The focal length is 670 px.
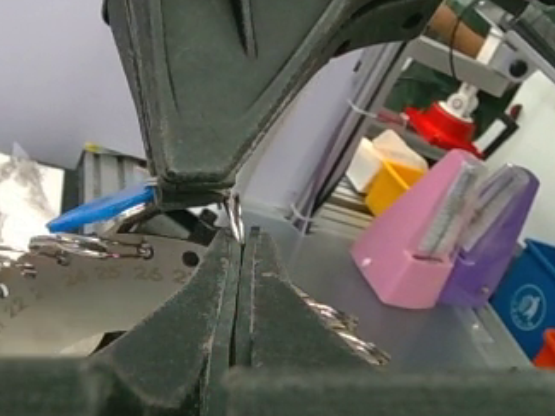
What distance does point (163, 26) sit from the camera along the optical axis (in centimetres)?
14.1

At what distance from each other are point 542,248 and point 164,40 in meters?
2.457

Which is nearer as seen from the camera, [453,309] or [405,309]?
[405,309]

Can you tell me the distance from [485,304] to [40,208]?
0.614m

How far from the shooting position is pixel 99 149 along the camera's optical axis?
0.824m

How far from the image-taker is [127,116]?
0.810m

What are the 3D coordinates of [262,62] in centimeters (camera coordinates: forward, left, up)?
(14.5, 0.3, 3.2)

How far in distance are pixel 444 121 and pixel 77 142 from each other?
0.900 meters

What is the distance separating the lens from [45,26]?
28.31 inches

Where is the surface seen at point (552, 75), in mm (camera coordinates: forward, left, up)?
(661, -275, 133)

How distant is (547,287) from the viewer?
7.228 feet

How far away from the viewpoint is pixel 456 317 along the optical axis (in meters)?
0.895

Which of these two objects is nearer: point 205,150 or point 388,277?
point 205,150

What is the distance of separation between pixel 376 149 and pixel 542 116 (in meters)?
1.985

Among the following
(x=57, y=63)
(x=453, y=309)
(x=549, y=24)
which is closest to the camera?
(x=549, y=24)

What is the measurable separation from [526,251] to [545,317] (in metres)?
0.249

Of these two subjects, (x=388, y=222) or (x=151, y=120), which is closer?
(x=151, y=120)

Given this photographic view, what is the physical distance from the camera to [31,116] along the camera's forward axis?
30.50 inches

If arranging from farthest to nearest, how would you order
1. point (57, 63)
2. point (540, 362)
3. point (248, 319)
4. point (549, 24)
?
1. point (540, 362)
2. point (57, 63)
3. point (549, 24)
4. point (248, 319)

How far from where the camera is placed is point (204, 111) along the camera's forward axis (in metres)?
0.135

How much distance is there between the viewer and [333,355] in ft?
0.272

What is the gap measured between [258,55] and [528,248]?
92.52 inches

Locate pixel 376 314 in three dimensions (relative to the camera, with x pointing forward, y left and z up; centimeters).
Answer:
(81.2, -11.8, -12.7)
